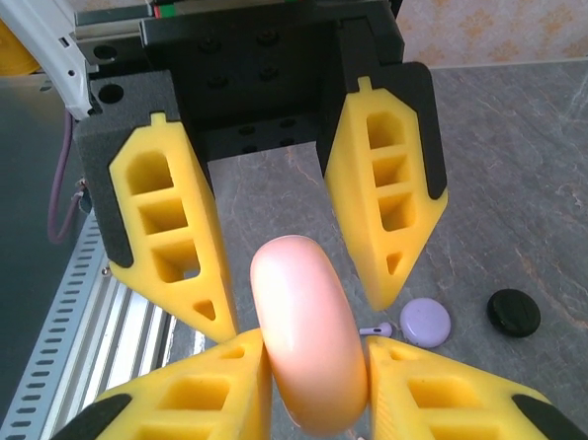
<question>How big is the gap between the gripper tips and the lilac disc?
(A) 31.2 cm
(B) 16.4 cm</question>
<answer>A</answer>
